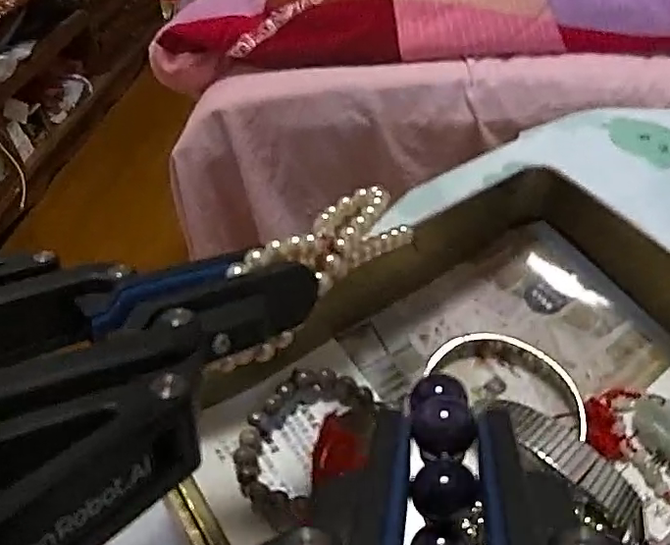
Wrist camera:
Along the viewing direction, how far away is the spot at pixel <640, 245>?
216 mm
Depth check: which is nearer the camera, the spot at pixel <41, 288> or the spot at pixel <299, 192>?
the spot at pixel <41, 288>
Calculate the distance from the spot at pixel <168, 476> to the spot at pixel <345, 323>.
159 mm
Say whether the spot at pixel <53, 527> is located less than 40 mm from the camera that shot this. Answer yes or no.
no
